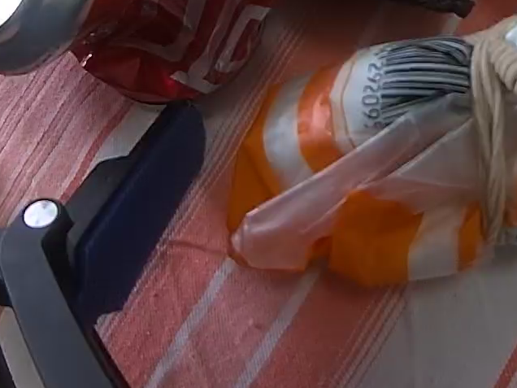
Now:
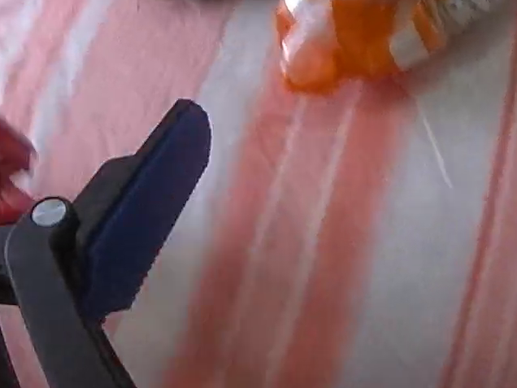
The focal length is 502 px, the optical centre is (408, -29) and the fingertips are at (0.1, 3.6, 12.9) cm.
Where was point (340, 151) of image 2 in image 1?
[285, 323]
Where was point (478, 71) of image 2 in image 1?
[500, 284]
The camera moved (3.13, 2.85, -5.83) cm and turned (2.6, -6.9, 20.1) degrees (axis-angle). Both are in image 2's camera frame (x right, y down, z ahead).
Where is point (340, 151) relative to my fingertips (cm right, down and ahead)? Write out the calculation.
Match in image 1: (285, 323)
Lens distortion: too large to triangulate
Depth ~ 13.9 cm
Right of the camera ~ -2.0 cm
Down from the camera ~ 5.2 cm
Offset = (right, down, depth) - fingertips = (-2.0, 5.2, 13.9) - (0.1, 3.6, 12.9) = (-2.1, 1.6, 1.0) cm
Between the fingers? maybe
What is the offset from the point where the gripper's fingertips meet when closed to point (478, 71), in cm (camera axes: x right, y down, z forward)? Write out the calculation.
Match in image 1: (500, 284)
Lens distortion: too large to triangulate
Depth ~ 14.0 cm
Right of the camera = (x - centre x) * depth / focal length = (478 - 408) * 14.0 / 502 = 2.0 cm
Down from the camera = (y - centre y) * depth / focal length = (71 - (-29)) * 14.0 / 502 = 2.8 cm
Offset = (right, down, depth) - fingertips = (2.0, 2.8, 14.0) - (0.1, 3.6, 12.9) = (1.9, -0.8, 1.1) cm
Between the fingers? maybe
